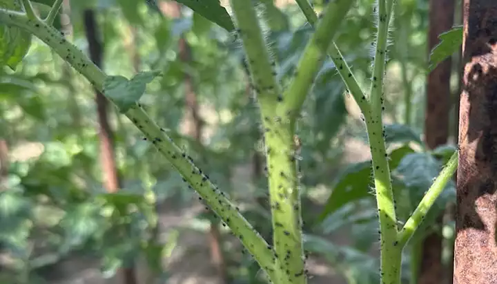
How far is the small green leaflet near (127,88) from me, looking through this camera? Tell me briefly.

The camera is 0.289 m from the small green leaflet near (127,88).

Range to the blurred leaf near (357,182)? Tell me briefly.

About 0.463 m from the camera.

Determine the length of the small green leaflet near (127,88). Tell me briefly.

About 0.021 m, I think.

